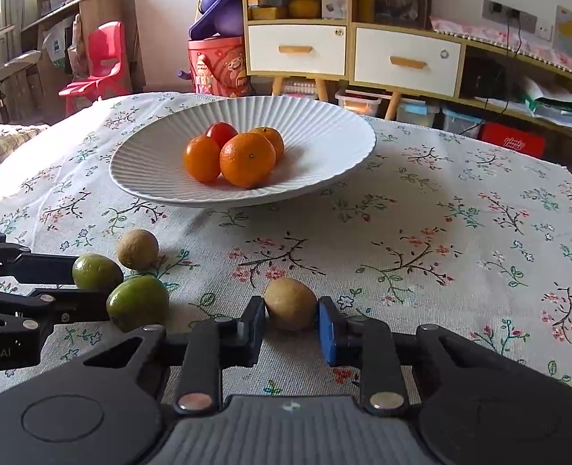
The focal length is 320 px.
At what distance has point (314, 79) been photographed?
1104 mm

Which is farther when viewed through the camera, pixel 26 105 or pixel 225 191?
pixel 26 105

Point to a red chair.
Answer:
[101, 61]

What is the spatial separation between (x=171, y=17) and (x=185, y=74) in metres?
0.435

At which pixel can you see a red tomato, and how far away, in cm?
[221, 132], 25.6 cm

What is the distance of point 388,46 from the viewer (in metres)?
0.901

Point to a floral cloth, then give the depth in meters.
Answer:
(468, 240), 0.205 meters

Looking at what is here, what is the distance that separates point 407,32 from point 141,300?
3.555ft

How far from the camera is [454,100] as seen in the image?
940mm

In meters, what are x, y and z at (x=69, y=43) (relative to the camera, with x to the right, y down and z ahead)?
(-1.126, -0.976, 1.185)

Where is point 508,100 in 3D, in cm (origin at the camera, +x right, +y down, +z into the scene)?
(80.0, -47.7, 89.8)

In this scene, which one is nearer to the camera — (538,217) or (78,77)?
(538,217)

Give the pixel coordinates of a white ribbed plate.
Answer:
(328, 162)

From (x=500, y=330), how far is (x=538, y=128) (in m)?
1.246

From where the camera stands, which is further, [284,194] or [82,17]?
[82,17]

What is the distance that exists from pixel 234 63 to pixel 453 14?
904mm

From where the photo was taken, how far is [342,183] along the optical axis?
0.859ft

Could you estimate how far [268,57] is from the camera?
1056mm

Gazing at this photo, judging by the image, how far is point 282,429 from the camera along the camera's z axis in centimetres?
4.9

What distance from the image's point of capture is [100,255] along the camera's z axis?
16.8cm

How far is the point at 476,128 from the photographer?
101.0 cm
